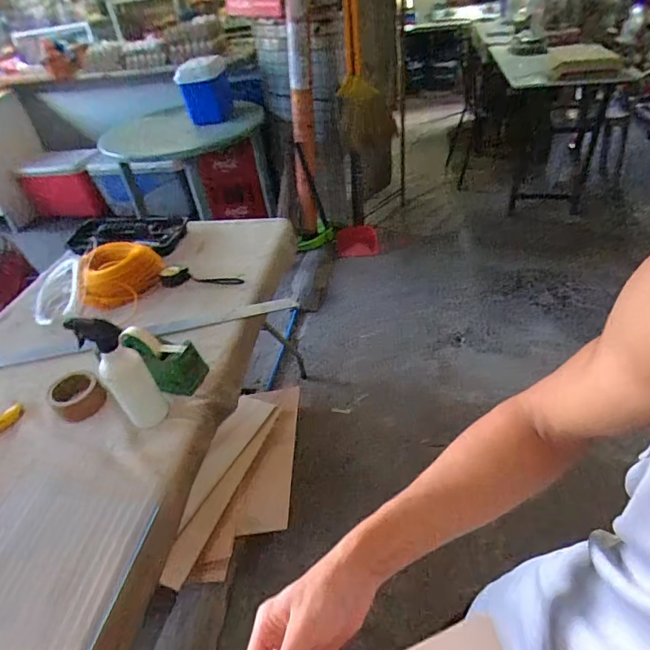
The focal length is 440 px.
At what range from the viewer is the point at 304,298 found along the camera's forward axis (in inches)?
93.27

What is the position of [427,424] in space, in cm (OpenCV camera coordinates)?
(44.3, 43.1, 190.4)

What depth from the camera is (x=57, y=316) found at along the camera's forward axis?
1130 millimetres

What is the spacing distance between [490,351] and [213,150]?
1.834 meters

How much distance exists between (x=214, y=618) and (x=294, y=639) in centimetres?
117.2

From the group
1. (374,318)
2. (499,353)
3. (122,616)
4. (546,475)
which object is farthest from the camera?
(374,318)

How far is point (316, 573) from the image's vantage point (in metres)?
0.357

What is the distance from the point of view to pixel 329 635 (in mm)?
344

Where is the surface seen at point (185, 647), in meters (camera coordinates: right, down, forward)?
(-0.385, 0.892, 1.222)

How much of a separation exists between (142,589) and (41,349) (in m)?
0.721

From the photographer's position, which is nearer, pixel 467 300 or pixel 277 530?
pixel 277 530

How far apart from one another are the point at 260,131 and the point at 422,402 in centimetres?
162.6

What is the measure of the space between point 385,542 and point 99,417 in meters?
0.693

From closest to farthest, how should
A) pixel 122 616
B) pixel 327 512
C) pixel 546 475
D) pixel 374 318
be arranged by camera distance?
pixel 546 475 → pixel 122 616 → pixel 327 512 → pixel 374 318

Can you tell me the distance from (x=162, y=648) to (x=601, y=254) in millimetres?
2401

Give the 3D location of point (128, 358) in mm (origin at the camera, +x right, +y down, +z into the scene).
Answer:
(-342, 58, 770)

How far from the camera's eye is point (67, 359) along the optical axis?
98.3 centimetres

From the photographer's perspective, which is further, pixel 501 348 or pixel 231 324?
pixel 501 348

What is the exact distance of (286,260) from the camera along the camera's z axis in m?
1.501

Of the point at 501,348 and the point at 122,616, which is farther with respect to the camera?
the point at 501,348

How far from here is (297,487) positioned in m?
1.527

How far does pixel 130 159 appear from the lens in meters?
2.493

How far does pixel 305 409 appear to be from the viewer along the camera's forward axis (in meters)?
1.752
